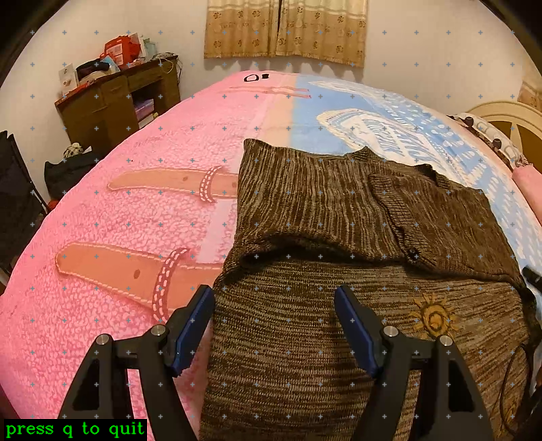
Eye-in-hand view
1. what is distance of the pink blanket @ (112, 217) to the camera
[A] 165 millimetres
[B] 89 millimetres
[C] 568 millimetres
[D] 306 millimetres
[A]
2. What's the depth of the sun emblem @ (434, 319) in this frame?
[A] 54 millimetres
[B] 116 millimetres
[B]
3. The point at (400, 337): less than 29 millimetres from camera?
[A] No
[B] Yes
[A]
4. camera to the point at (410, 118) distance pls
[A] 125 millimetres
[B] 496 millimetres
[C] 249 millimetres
[B]
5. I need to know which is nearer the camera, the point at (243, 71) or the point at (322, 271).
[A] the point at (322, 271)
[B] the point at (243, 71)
[A]
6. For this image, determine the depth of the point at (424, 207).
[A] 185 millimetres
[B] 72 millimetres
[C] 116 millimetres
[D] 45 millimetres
[A]
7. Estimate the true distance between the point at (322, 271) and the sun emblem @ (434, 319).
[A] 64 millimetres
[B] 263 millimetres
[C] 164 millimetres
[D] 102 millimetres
[D]
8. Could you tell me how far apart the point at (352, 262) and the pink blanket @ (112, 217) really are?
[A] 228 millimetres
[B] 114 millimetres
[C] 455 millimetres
[A]
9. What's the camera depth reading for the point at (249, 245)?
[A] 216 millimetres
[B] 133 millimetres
[B]
